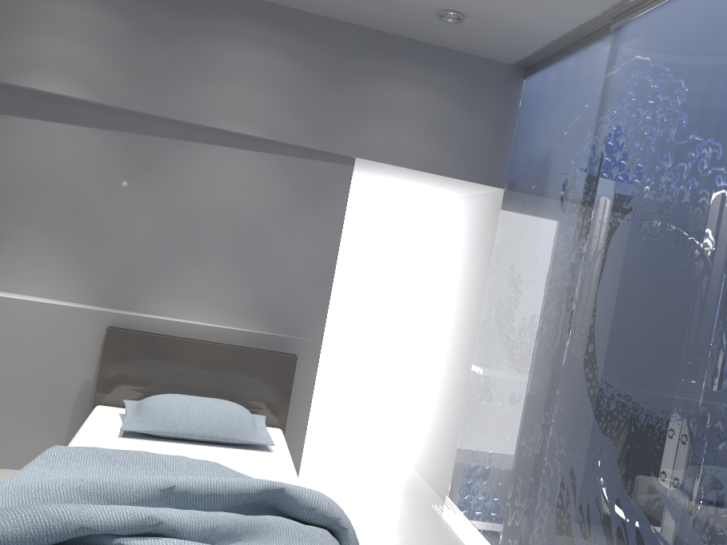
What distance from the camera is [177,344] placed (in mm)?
3806

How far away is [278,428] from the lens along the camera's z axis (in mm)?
3869

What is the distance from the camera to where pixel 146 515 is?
201 centimetres

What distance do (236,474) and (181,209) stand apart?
1.71 metres

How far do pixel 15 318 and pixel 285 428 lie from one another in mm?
1594

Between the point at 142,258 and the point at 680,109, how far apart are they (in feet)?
9.15

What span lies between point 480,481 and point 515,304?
39.6 inches

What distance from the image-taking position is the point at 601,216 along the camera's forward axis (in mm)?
3153

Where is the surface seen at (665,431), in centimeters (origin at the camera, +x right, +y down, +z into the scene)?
(105, 56, 248)

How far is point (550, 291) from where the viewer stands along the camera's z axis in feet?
11.6

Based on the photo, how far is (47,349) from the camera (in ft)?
12.2

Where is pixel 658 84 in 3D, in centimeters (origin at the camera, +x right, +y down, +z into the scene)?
(120, -76, 290)

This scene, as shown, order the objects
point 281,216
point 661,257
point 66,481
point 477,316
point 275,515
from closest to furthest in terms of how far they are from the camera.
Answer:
point 66,481
point 275,515
point 661,257
point 281,216
point 477,316

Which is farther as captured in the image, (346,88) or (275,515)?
(346,88)

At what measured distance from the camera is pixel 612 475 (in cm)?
274

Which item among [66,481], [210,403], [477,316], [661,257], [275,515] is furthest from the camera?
[477,316]

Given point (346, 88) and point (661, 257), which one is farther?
point (346, 88)

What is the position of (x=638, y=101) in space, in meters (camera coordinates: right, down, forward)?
(1.16, -0.72, 3.02)

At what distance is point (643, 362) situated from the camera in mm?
2673

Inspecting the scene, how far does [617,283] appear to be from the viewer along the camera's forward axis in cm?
293

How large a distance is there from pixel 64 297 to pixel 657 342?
3012 millimetres

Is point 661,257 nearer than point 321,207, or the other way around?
point 661,257

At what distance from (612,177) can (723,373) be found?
3.78ft
